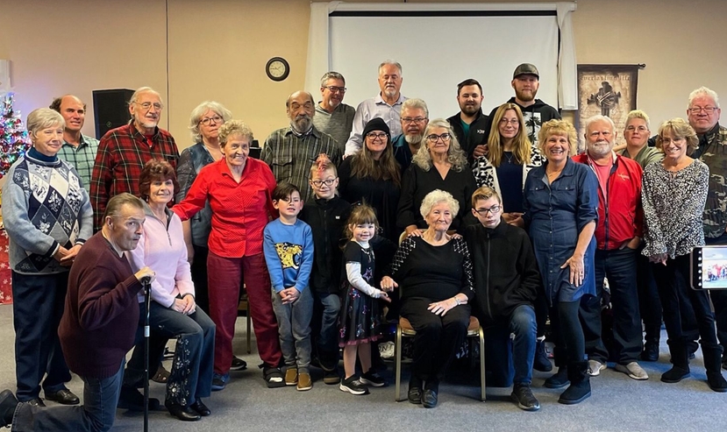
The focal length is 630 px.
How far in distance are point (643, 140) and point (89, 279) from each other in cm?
348

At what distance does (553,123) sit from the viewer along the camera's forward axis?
3.45 metres

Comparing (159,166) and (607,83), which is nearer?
(159,166)

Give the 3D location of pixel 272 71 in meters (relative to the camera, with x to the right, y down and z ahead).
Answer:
(-1.02, -1.61, 6.97)

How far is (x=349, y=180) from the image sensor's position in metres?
3.80

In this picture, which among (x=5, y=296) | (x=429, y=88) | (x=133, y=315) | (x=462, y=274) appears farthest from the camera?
(x=429, y=88)

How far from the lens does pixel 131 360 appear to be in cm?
315

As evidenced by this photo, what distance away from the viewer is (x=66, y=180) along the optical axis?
3103mm

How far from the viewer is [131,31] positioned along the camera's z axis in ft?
22.7

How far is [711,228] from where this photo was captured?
150 inches

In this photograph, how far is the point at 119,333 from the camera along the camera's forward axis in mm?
2636

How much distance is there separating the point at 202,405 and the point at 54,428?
689mm

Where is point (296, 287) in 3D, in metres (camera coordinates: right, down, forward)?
(-0.37, 0.40, 3.47)

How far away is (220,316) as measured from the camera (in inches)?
137

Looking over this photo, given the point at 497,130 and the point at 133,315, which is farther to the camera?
the point at 497,130

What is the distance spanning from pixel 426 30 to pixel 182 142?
9.71ft

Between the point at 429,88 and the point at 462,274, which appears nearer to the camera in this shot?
the point at 462,274

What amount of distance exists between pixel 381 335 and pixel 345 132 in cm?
160

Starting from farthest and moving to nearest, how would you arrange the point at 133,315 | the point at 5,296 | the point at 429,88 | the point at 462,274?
the point at 429,88
the point at 5,296
the point at 462,274
the point at 133,315

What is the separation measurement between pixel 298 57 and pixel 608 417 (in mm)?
5122

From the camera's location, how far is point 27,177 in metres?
2.95

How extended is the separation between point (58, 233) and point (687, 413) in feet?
10.6

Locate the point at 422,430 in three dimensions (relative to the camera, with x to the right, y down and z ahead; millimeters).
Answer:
(275, 1004, 2925)
